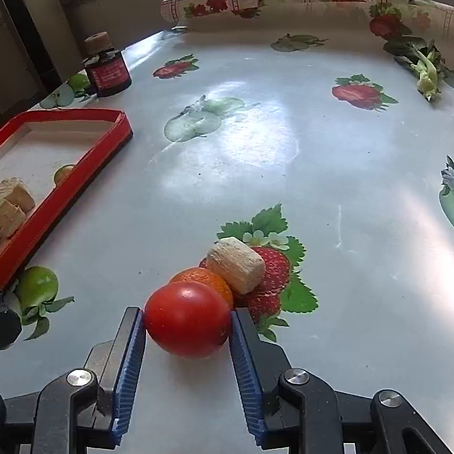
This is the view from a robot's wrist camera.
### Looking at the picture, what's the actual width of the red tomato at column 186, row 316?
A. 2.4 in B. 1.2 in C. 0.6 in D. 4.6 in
B.

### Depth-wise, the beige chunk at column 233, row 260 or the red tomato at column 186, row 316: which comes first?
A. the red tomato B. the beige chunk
A.

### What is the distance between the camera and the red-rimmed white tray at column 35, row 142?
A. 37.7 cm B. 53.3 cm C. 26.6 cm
A.

